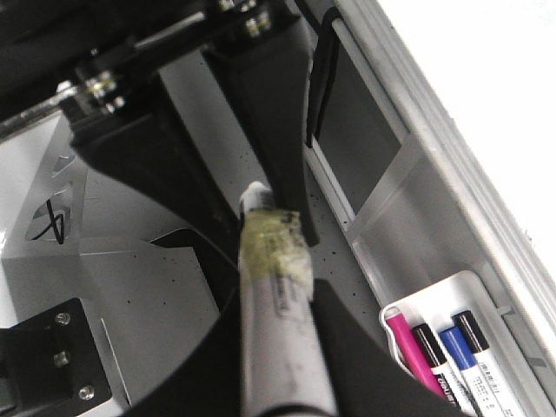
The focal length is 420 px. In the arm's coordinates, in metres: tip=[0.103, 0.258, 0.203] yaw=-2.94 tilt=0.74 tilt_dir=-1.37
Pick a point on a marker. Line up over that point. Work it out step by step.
Marker: pixel (464, 321)
Going straight down, the gripper lands at: (284, 314)
Error right in the picture: about 0.147 m
Error up in the picture: about 0.020 m
Picture right, in the arm's axes = (cos(yaw), sin(yaw)) = (cos(-2.94), sin(-2.94)) = (-0.980, -0.200)
Picture up, in the arm's axes = (-sin(yaw), cos(yaw)) = (0.200, -0.980)
Move = error right * picture right + error up * picture up = 0.147 * (-0.980, -0.200) + 0.020 * (0.200, -0.980) = (-0.140, -0.049) m
Target = tip + move = (0.103, 0.258) + (-0.140, -0.049) = (-0.037, 0.209) m
Distance to move = sqrt((-0.140)^2 + (-0.049)^2) = 0.148 m
Lined up before moving (within 0.02 m)? 0.148 >= 0.02, so no
